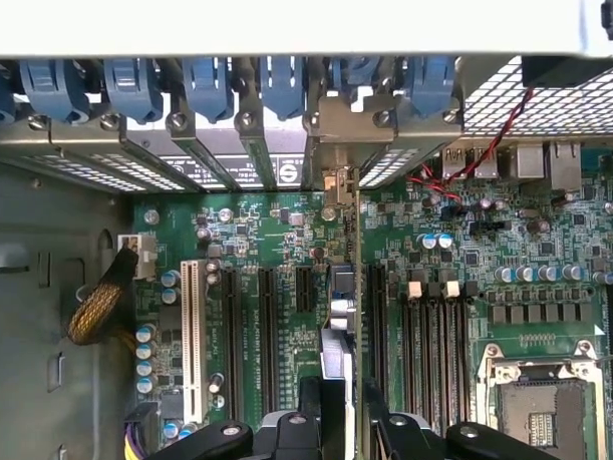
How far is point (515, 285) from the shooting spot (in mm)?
229

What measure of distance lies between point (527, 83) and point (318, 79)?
0.056 meters

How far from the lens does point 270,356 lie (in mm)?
221

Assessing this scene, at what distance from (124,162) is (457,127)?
0.115 m

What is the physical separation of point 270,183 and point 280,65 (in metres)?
0.110

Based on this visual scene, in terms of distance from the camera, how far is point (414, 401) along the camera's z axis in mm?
222

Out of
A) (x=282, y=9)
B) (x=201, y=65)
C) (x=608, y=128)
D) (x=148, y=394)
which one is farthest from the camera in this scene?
(x=148, y=394)

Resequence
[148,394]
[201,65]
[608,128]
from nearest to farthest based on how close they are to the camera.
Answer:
[201,65], [608,128], [148,394]

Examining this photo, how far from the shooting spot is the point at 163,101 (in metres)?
0.113

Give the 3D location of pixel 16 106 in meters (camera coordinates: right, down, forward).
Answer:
(-0.083, -0.035, 0.112)

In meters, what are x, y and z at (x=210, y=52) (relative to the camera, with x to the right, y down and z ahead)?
(-0.018, -0.034, 0.076)

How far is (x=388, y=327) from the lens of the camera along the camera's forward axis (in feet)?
0.739

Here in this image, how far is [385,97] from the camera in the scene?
4.59 inches

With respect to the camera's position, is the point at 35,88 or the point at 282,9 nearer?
the point at 282,9

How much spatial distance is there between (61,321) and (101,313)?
0.086 ft

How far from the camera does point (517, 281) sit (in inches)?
9.00

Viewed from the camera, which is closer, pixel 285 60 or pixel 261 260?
pixel 285 60

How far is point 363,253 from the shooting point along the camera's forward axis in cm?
22.8

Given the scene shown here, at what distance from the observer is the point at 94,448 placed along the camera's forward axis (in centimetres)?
18.5

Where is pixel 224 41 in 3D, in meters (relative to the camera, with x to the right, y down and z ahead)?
(-0.016, -0.036, 0.076)

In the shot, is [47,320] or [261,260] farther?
[261,260]

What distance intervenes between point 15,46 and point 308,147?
0.269 ft

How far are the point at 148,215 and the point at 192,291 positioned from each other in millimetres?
51
